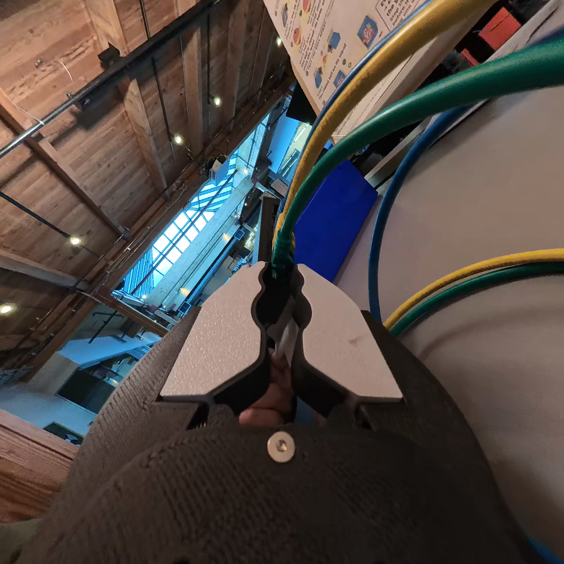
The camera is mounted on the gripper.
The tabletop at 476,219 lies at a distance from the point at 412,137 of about 16.4 inches.
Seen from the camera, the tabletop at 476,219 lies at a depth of 7.3 inches.
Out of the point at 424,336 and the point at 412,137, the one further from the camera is the point at 412,137.
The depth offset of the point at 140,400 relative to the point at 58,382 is -167.1 inches.
